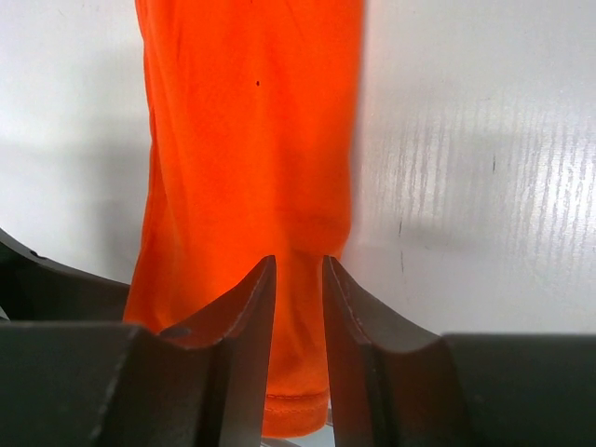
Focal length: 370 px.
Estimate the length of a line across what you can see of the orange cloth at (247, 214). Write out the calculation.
Real size ≈ 10.9 cm
Edges: (146, 211), (349, 219)
Size in the image = √((349 − 146)² + (219 − 211)²) = 203 px
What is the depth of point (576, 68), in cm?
14.2
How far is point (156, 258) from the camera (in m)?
0.20
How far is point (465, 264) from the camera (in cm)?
16.4
